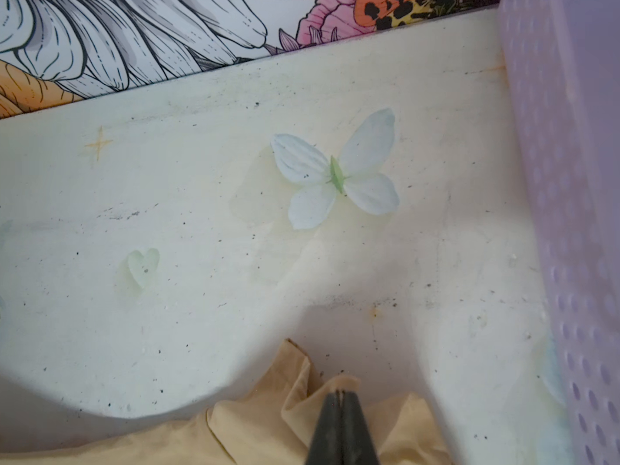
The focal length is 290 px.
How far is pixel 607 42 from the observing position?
0.610 feet

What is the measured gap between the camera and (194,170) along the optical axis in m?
0.280

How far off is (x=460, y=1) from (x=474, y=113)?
0.330 ft

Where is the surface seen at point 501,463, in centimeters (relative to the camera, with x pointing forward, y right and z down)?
(16.4, 11.8, 13.3)

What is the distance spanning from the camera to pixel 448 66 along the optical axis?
0.222m

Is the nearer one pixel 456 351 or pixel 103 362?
pixel 456 351

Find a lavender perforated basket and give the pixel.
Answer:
(608, 237)

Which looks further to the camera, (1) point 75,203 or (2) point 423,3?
(1) point 75,203

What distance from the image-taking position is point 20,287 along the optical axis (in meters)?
0.318

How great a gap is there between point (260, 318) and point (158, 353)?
0.095 m

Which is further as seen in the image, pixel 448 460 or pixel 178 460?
pixel 178 460

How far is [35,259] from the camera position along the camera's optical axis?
319 millimetres

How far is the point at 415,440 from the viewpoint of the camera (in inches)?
6.68

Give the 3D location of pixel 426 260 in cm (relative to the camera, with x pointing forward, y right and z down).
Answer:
(20.0, 8.4, 1.9)

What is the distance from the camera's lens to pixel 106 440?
0.810 ft

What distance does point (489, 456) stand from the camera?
0.167m

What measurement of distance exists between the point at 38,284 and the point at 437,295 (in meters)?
0.368

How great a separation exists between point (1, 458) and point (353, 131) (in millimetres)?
380
